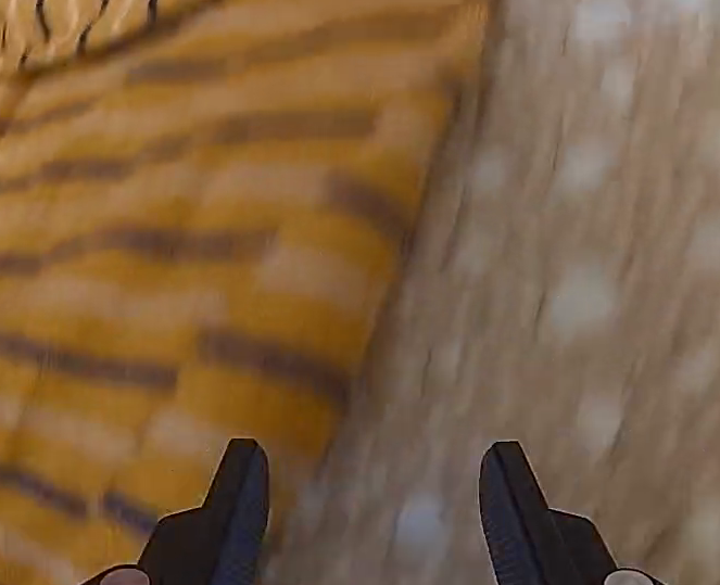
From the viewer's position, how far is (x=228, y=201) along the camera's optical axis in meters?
0.20

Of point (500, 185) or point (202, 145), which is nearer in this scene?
point (500, 185)

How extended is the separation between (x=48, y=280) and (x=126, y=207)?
4.1 cm

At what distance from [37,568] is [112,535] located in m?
0.03

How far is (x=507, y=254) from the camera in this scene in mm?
153

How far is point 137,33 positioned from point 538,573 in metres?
0.28

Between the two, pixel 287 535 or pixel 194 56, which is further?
pixel 194 56

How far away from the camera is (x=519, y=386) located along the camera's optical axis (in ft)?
0.45

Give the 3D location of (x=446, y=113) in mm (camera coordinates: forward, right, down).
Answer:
(181, 24, -50)

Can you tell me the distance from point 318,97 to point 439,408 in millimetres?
108

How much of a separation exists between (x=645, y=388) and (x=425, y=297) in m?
0.06

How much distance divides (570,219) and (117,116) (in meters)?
0.18

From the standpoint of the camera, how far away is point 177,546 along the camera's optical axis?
87mm

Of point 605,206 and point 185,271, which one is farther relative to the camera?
point 185,271

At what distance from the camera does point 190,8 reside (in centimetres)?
26.5

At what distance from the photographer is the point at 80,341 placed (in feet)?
0.65

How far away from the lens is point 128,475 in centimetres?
16.6

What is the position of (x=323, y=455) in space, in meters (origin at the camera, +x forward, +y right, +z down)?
(0.152, -0.009, 0.038)

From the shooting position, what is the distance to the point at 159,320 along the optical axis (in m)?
0.19

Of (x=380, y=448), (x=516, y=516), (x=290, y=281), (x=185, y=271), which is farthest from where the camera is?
(x=185, y=271)

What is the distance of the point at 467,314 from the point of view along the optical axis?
15.0cm

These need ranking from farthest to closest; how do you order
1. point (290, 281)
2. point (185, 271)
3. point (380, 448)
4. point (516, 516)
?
point (185, 271) > point (290, 281) > point (380, 448) > point (516, 516)

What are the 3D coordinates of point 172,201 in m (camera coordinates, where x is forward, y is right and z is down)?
(0.209, -0.061, -0.029)
